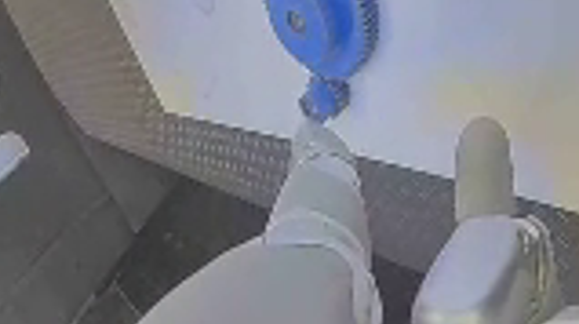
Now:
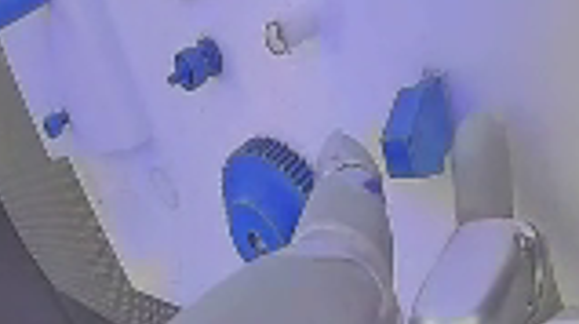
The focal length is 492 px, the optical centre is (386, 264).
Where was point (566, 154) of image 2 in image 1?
out of view
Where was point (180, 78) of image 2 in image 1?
out of view
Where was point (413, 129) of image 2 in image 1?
out of view
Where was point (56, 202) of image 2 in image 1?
[86, 34]
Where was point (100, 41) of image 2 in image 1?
out of view
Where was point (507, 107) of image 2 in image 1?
out of view
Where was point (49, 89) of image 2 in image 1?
out of view
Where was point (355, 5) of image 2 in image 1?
out of view
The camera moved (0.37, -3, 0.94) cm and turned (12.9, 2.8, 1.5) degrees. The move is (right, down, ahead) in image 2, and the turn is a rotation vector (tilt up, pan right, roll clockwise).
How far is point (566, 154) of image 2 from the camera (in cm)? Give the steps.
In image 1: out of view, so can't triangulate
Depth ~ 13.1 cm
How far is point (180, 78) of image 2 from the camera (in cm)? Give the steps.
In image 1: out of view, so can't triangulate
Depth ~ 17.5 cm
